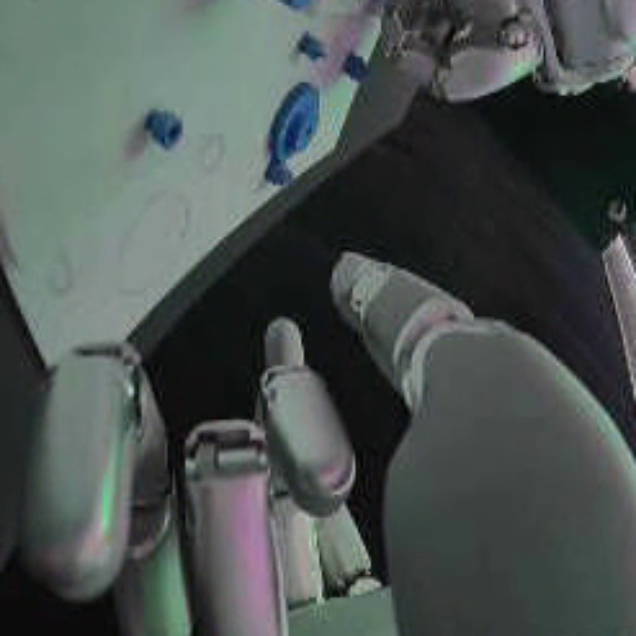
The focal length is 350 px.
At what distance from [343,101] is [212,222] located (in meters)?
0.213

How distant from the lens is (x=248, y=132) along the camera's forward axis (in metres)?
0.260

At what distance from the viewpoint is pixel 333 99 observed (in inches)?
14.46

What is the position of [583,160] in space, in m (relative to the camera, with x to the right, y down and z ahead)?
(2.019, -1.103, 2.161)

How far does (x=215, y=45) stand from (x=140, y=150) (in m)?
0.057

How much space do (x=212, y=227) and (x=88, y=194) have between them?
0.151 meters

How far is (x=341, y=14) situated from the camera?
0.848 ft

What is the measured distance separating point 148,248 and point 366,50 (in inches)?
11.59

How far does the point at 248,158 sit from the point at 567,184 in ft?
9.580

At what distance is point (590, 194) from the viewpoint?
2194 mm

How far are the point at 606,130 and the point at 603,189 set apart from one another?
0.393m

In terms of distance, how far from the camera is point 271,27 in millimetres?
200

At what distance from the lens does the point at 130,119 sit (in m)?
0.143

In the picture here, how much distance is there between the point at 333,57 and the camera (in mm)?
304

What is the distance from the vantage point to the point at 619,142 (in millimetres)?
1982

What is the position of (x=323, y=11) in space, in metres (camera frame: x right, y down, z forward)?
(-0.004, -0.186, 0.233)

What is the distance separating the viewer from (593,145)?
2091 mm

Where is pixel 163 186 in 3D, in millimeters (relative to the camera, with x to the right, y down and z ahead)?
(-94, -65, 200)
